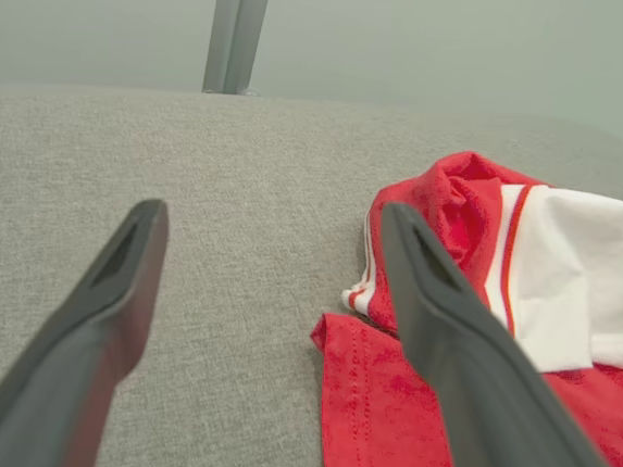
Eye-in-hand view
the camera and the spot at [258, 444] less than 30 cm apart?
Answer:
Yes.
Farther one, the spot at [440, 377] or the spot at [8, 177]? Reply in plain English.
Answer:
The spot at [8, 177] is farther.
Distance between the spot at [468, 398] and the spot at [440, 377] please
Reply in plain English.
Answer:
0.9 cm
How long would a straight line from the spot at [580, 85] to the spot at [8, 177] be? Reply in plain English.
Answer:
Approximately 103.9 cm.
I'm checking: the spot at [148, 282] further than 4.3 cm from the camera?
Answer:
Yes.
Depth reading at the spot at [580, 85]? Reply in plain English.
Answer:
I'd say 102.3 cm.
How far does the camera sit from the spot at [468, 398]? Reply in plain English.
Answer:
Estimated at 7.4 cm.
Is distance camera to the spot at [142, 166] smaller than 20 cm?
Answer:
No.
